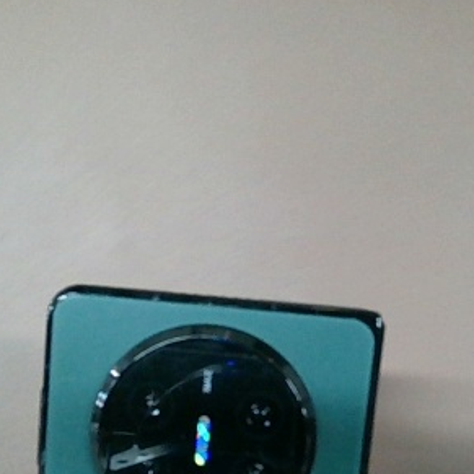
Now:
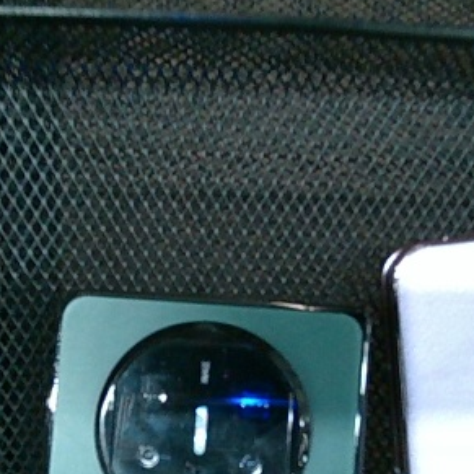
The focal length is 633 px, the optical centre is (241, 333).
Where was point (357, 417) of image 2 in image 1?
moved
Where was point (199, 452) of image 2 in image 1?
moved
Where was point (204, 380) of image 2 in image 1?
moved
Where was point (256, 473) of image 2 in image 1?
moved
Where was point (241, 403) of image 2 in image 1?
moved
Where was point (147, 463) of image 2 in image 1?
moved
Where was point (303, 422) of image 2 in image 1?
moved
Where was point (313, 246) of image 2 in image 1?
out of view
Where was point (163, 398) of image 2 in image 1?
moved
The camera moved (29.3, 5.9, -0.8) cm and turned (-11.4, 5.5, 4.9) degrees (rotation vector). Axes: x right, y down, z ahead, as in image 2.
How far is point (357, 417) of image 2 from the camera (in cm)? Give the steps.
Match in image 1: it moved, so can't triangulate
Depth: about 13.7 cm
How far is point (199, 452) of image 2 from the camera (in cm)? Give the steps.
Match in image 1: it moved, so can't triangulate
Depth: about 13.7 cm
